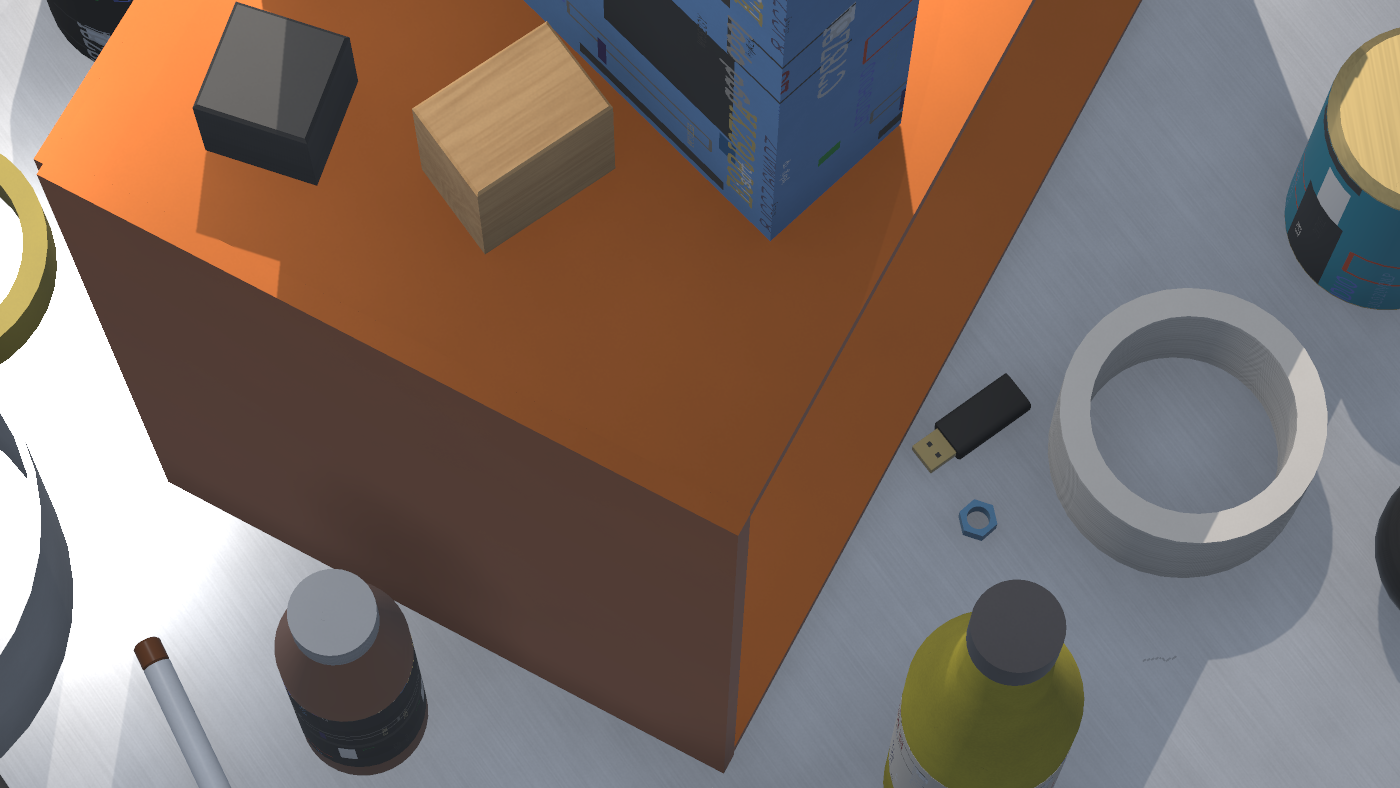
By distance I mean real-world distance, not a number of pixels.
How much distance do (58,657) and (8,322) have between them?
12.8cm

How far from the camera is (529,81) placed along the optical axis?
111.5 centimetres

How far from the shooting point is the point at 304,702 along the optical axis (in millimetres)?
1333

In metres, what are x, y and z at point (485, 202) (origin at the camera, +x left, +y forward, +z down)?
(0.061, 1.113, -0.055)

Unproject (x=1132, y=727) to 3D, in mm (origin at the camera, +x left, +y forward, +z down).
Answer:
(-160, 1434, 123)

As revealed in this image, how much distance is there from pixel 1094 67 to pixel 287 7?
43.3cm

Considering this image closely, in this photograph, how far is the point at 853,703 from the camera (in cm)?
143.6

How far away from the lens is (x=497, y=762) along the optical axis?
1.43 meters

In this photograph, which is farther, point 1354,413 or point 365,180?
point 1354,413

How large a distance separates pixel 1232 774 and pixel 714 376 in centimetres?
37.6

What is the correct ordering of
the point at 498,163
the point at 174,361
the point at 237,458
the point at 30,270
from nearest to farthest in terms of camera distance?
the point at 498,163 → the point at 174,361 → the point at 237,458 → the point at 30,270

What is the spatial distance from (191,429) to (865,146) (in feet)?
1.05

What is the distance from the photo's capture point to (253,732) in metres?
1.43

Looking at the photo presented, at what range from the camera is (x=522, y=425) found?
1135mm

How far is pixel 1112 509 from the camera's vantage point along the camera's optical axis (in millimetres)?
1410

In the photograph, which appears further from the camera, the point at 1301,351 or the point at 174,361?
the point at 1301,351

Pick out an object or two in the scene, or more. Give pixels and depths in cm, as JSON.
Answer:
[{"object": "bottle", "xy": [351, 673], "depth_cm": 131.3}, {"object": "nut", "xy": [978, 508], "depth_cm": 145.6}]

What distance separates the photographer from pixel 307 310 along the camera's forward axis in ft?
3.76
